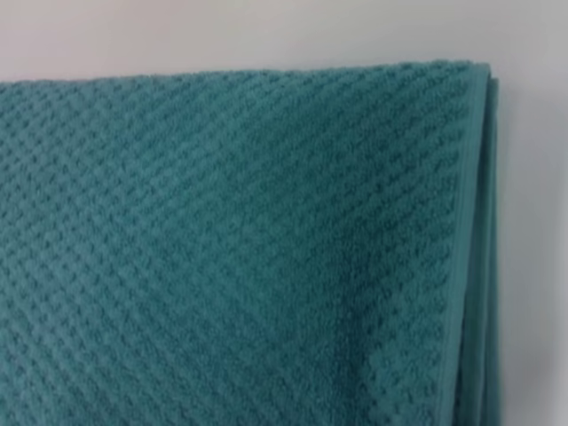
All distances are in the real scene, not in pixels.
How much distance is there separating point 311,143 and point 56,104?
11.5 centimetres

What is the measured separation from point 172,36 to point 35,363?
152mm

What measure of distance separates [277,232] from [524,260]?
0.099 meters

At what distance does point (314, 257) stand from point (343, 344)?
34mm

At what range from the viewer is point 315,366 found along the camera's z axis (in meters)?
0.206

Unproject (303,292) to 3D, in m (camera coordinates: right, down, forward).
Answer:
(0.013, 0.033, 0.212)

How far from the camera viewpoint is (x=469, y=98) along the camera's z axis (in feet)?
0.700

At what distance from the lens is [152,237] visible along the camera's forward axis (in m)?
0.231

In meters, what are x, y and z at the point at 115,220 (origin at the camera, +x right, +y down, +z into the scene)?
(-0.065, 0.005, 0.235)

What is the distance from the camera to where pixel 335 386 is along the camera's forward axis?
0.205 m

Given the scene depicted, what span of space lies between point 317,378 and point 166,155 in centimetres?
11.0

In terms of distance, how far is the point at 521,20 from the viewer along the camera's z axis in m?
0.231

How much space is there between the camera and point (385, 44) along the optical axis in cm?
23.6

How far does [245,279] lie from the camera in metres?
0.218

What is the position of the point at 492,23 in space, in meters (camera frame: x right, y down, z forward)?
(0.093, -0.077, 0.233)

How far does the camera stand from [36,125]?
245 mm

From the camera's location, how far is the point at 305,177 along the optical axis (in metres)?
0.222
